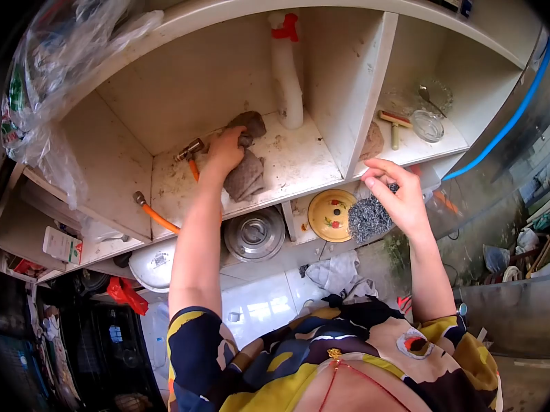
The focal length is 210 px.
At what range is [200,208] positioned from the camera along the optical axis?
335mm

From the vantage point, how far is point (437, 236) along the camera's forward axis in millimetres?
1189

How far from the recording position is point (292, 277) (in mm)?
1363

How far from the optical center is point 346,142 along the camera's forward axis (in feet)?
1.184

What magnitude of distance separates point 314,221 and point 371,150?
15.98 inches

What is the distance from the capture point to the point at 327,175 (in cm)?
44.2

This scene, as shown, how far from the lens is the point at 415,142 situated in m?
0.449

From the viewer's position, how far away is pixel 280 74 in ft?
1.252

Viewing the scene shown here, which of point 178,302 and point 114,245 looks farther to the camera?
point 114,245

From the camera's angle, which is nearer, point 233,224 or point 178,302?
point 178,302

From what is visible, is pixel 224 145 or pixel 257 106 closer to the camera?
pixel 224 145

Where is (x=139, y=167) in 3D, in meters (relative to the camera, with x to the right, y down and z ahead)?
(-0.347, -0.102, 0.454)

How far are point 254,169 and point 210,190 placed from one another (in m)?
0.115

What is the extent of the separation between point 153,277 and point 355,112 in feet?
2.105

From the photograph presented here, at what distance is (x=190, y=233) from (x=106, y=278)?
710 millimetres

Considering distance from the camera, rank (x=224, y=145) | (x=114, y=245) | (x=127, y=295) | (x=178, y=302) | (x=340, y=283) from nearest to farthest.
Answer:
(x=178, y=302), (x=224, y=145), (x=114, y=245), (x=127, y=295), (x=340, y=283)

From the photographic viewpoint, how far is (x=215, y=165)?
37.3 cm

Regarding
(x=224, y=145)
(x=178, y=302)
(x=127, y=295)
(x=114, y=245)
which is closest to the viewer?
(x=178, y=302)

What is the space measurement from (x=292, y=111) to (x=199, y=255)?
0.358 m

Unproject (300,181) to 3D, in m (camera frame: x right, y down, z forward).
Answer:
(0.055, -0.051, 0.444)

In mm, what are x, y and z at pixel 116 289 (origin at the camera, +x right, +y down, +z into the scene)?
(-608, 306, 590)

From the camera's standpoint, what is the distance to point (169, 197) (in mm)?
475

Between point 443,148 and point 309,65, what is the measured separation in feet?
1.368
